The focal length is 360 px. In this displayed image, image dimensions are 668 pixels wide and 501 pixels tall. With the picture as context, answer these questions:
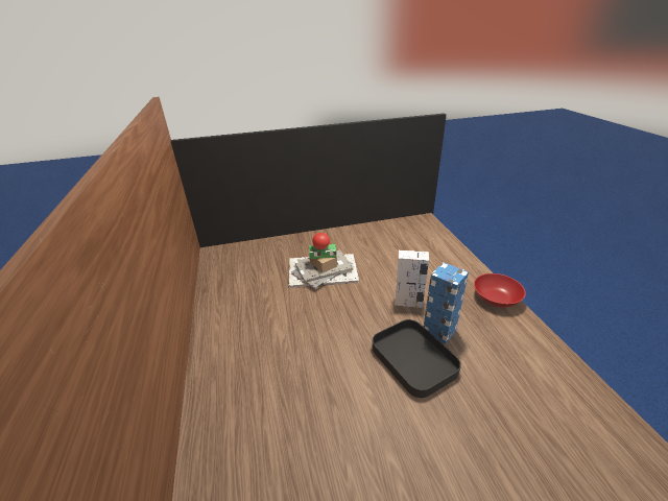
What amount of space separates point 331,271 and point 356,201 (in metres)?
0.42

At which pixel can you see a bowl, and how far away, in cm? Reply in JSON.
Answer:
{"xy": [499, 289], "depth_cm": 122.2}

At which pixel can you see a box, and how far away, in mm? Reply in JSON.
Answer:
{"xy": [445, 301], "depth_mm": 970}

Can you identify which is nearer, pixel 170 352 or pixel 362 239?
pixel 170 352

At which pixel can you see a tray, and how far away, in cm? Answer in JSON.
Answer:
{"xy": [415, 358], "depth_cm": 99.8}

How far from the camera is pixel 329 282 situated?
1276mm

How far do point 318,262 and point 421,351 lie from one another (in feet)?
1.52

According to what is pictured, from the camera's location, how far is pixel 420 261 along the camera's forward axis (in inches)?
42.23

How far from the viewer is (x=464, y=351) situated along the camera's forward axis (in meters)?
1.02

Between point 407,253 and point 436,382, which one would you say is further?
point 407,253

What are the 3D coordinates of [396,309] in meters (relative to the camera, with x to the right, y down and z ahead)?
(0.199, 0.189, 1.167)

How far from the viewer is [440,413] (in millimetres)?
863

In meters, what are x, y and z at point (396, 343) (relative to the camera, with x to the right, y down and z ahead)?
(0.178, 0.267, 1.043)

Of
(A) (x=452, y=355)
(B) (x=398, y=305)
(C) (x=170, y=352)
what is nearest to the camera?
(C) (x=170, y=352)

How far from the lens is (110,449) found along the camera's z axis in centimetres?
51.9

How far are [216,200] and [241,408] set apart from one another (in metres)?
0.82

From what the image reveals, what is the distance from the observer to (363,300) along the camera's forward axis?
1209 millimetres

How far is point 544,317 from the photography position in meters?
2.01

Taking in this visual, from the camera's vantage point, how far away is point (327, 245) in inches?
49.79

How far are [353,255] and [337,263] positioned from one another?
105 mm
